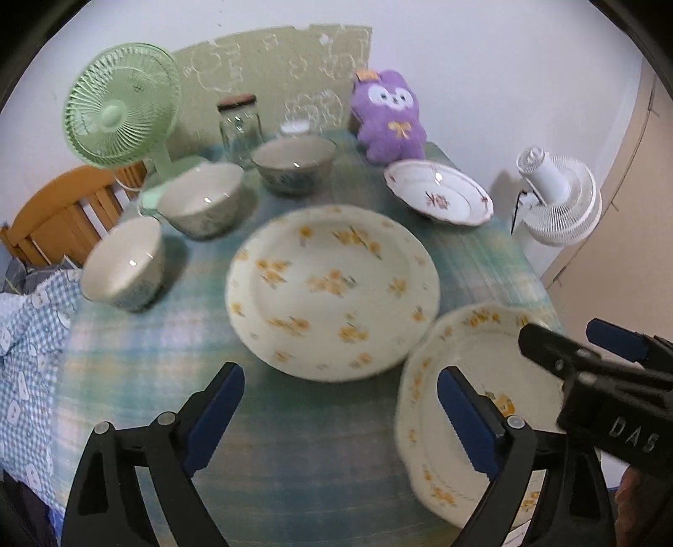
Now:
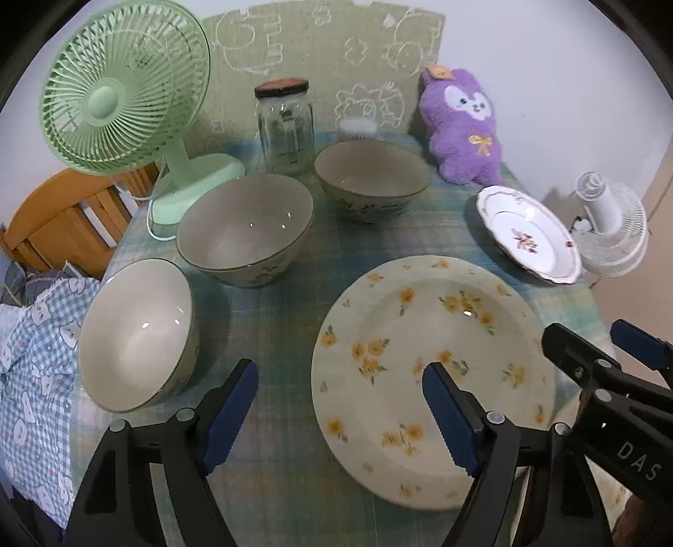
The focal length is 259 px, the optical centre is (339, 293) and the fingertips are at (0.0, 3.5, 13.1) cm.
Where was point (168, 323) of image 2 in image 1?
[144, 257]
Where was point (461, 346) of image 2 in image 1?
[351, 267]
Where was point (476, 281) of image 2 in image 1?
[363, 219]
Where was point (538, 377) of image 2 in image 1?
[418, 285]
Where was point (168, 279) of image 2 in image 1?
[149, 227]
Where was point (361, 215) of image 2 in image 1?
[282, 184]
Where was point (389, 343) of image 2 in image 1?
[291, 264]
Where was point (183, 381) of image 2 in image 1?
[149, 286]
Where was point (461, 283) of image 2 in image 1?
[350, 221]
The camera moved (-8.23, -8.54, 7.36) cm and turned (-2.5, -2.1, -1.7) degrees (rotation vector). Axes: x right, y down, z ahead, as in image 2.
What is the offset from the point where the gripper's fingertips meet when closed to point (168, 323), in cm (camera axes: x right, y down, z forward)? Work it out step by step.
Match in image 1: (144, 257)
Lens distortion: too large to triangulate
Depth ≈ 18.1 cm
Right of the camera ≈ -14.2 cm
Down from the camera ≈ 2.5 cm
From the fingertips = (right, down, depth) − fingertips = (-14.2, 2.5, 18.1) − (0.0, 3.5, 13.1) = (-14.2, -1.0, 5.0) cm
Is that point where the fingertips would close? no
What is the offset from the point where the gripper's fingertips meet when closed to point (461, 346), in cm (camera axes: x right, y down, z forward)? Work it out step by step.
Match in image 1: (351, 267)
Lens distortion: too large to triangulate
Depth ≈ 20.4 cm
Right of the camera ≈ 10.6 cm
Down from the camera ≈ 4.6 cm
From the fingertips = (right, down, depth) − fingertips = (10.6, 4.6, 20.4) − (0.0, 3.5, 13.1) = (10.6, 1.1, 7.3) cm
Is that point where the fingertips would close? no
